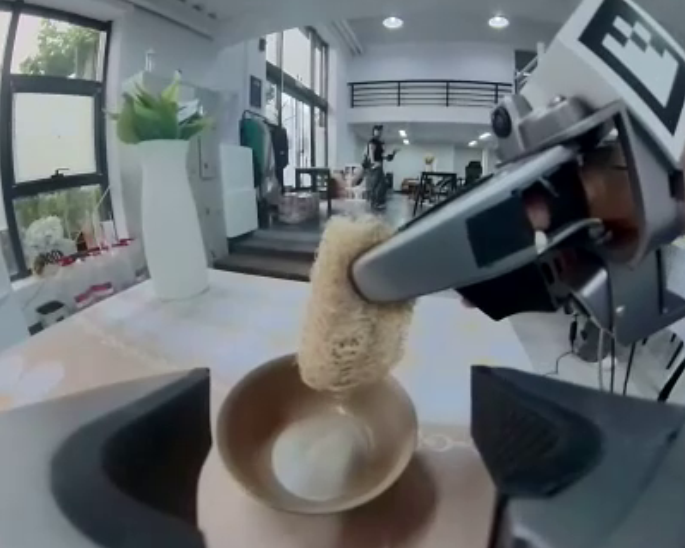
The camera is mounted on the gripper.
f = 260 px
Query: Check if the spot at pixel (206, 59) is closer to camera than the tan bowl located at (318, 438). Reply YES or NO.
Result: NO
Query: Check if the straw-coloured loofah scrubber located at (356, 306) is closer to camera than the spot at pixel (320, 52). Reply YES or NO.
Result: YES
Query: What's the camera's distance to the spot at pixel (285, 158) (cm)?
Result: Close to 369.0 cm.
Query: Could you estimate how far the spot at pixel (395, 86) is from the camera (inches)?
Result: The spot at pixel (395, 86) sits about 204.4 in away.
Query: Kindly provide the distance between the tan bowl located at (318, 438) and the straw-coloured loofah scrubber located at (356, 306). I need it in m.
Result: 0.106 m or so.
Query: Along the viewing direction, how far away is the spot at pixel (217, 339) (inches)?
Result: 11.0 in.
